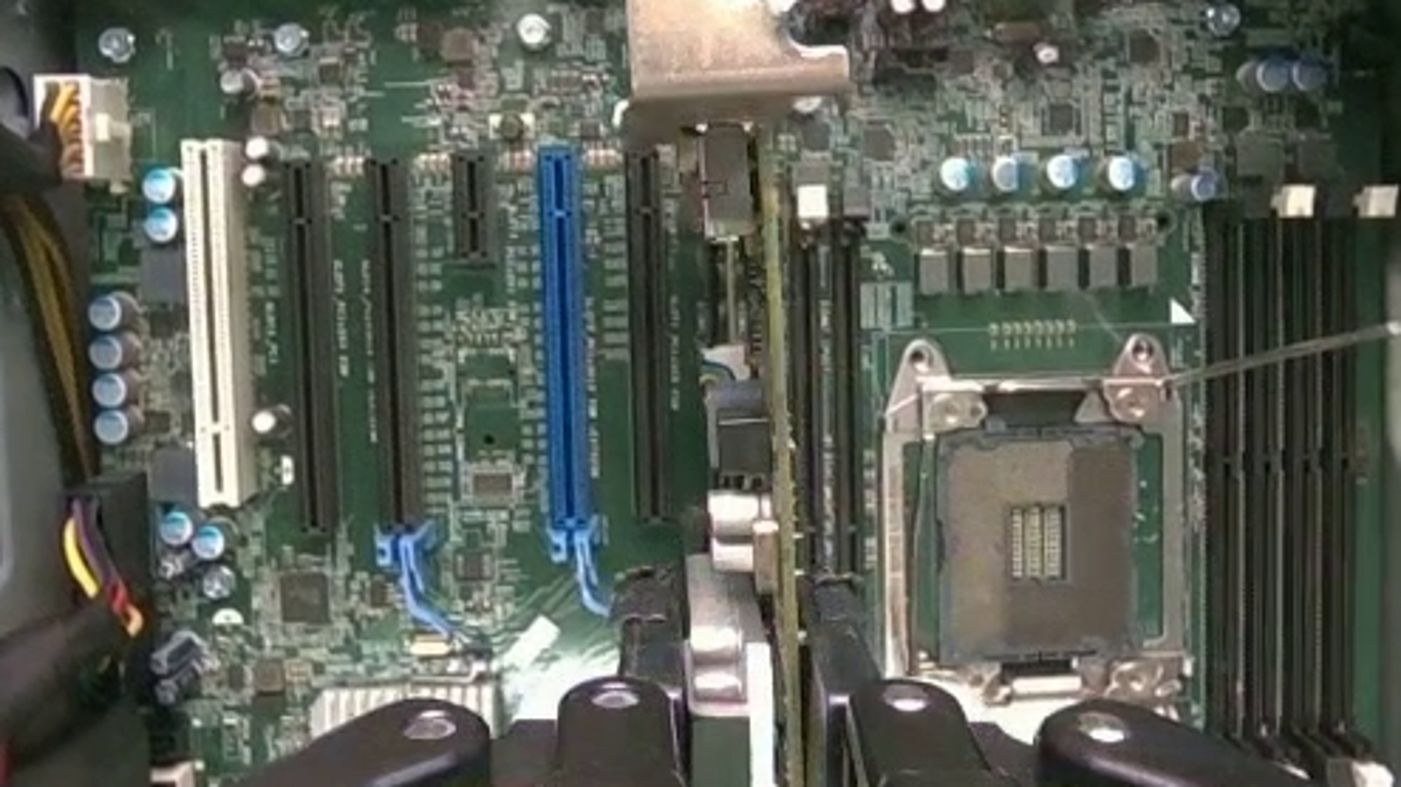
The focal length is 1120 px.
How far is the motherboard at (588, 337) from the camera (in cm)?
27.6
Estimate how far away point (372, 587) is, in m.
0.272
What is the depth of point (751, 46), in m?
0.122
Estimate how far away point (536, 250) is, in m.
0.271
